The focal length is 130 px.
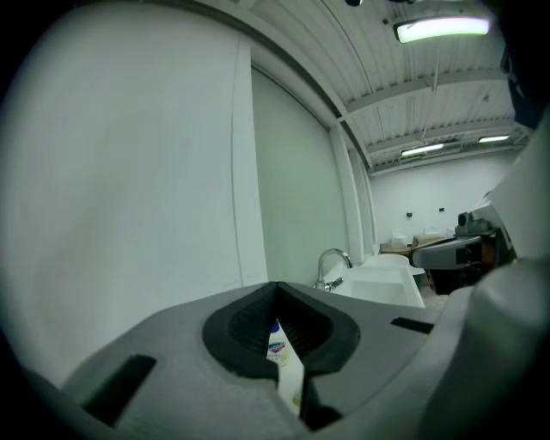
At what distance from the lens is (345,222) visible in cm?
167.8

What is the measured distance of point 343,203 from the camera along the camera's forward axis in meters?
1.678

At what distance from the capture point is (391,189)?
124.10 inches

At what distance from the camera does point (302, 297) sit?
0.255 ft

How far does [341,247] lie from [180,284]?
156.5 cm

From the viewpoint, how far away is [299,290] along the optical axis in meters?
0.089

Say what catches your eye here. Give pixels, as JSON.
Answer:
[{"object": "blue-capped bottle", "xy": [277, 345]}]

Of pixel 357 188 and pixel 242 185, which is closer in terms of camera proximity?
pixel 242 185

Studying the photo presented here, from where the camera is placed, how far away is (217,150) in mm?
340

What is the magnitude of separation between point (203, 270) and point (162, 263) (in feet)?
0.311

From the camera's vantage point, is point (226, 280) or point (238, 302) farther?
point (226, 280)

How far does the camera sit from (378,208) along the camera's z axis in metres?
3.405

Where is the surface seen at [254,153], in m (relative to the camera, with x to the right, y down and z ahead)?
(-0.077, -0.236, 0.439)

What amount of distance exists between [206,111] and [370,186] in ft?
15.284

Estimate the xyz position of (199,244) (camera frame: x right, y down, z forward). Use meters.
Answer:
(-0.184, 0.063, 0.285)

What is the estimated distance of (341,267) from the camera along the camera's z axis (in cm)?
87.2

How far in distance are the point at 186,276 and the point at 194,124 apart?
410 mm

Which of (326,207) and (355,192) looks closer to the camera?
(326,207)
